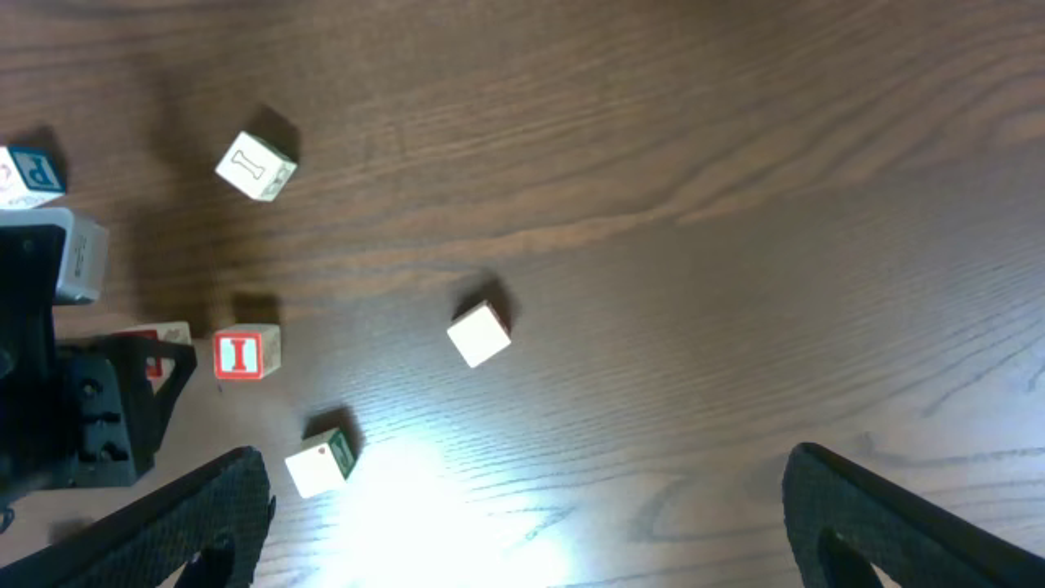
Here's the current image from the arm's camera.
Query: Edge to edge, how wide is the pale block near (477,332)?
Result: 3.3 cm.
